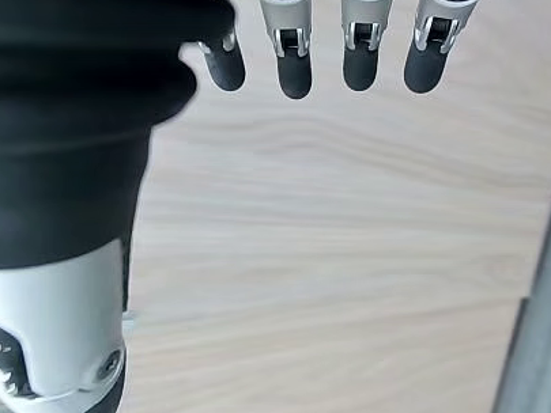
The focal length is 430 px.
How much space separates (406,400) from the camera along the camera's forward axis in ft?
1.868

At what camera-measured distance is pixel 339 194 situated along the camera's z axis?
419 millimetres

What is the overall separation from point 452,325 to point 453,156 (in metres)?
0.238

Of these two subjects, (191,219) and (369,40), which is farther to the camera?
(191,219)

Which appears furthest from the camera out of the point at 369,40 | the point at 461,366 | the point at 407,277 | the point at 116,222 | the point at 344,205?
the point at 461,366

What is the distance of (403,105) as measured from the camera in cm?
43.6

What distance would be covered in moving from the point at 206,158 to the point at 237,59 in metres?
0.186

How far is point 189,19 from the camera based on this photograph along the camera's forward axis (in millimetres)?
58

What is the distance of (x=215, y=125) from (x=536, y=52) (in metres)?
0.458

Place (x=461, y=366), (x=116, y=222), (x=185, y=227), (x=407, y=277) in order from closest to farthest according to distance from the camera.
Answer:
(x=116, y=222)
(x=185, y=227)
(x=407, y=277)
(x=461, y=366)

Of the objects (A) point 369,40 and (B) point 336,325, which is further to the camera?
(B) point 336,325

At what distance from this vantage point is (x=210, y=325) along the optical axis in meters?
0.367

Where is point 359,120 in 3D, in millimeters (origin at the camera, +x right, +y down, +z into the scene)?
(80, -83, 409)

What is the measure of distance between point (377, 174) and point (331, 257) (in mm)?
98

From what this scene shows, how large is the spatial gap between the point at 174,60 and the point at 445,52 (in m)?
0.126

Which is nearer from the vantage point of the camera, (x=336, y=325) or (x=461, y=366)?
(x=336, y=325)

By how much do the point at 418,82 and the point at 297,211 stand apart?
229 mm

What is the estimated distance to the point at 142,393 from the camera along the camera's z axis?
0.344 m

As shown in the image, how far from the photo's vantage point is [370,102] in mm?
411

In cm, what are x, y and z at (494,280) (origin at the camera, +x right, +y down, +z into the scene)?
(31.8, 10.7, 63.6)

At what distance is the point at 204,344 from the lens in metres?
0.369

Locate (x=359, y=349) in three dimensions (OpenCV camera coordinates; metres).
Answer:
(0.093, 0.160, 0.490)

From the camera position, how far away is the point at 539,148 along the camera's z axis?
61.4cm
